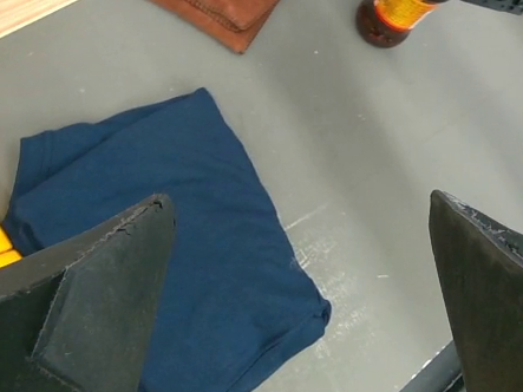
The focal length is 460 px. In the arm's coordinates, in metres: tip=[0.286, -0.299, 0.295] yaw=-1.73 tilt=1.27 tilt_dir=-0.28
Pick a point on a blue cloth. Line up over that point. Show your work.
Blue cloth: at (241, 308)
Going straight down, the gripper lands at: (197, 274)
Error right in the image ≈ 0.034 m
Error up in the image ≈ -0.025 m
Image right, in the arm's axes = (cos(yaw), sin(yaw)) = (cos(-1.73), sin(-1.73)) = (-0.159, -0.987)
Image up, in the arm's axes = (-sin(yaw), cos(yaw)) = (0.987, -0.159)
Move = error right × image right + error up × image up = 0.034 × (-0.159, -0.987) + (-0.025) × (0.987, -0.159) = (-0.030, -0.030) m
Goal = tip + move = (0.286, -0.299) + (-0.030, -0.030) = (0.256, -0.329) m
Length of the move = √((-0.030)² + (-0.030)²) = 0.042 m
Already lined up (within 0.02 m)? 0.042 ≥ 0.02, so no
